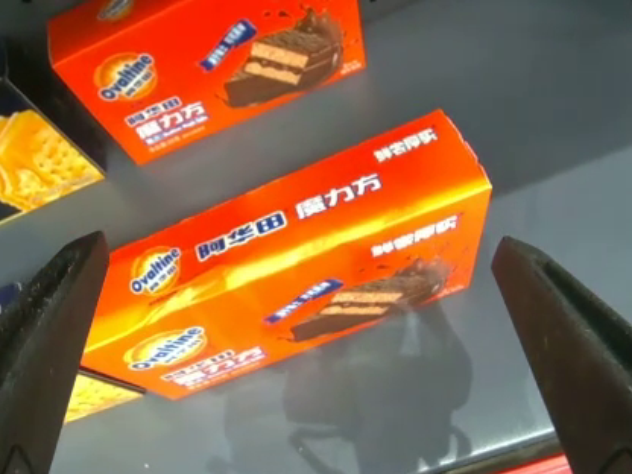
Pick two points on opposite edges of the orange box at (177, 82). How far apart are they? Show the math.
Real size: about 17.1 cm
Edges: (66, 82), (330, 82)
Apparent size = 330 - 66 = 264 px
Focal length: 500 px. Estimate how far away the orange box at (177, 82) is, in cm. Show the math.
Distance = focal length * real size / apparent size = 500 * 17.1 / 264 = 32.4 cm
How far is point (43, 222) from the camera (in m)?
0.372
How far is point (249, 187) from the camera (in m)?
0.328
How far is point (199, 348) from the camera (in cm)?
22.9
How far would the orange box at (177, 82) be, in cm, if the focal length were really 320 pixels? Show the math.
Distance = focal length * real size / apparent size = 320 * 17.1 / 264 = 20.7 cm
